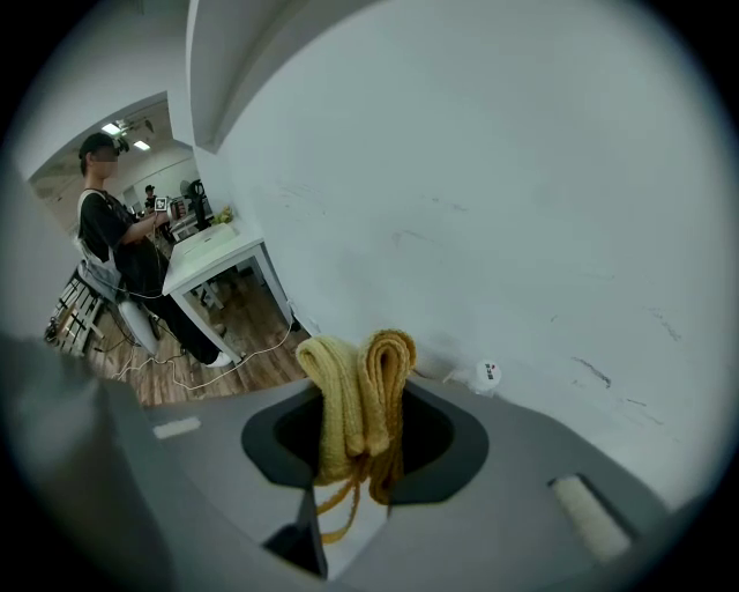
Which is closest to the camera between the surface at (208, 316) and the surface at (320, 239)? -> That would be the surface at (320, 239).
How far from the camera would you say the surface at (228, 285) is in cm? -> The camera is 179.3cm from the surface at (228, 285).
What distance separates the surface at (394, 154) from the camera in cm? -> Depth: 17.1cm.
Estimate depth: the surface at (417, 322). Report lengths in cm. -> It's roughly 29.1cm from the lens.
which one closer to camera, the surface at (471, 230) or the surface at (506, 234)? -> Closer: the surface at (506, 234)
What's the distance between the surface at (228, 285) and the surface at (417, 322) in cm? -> roughly 236.1cm
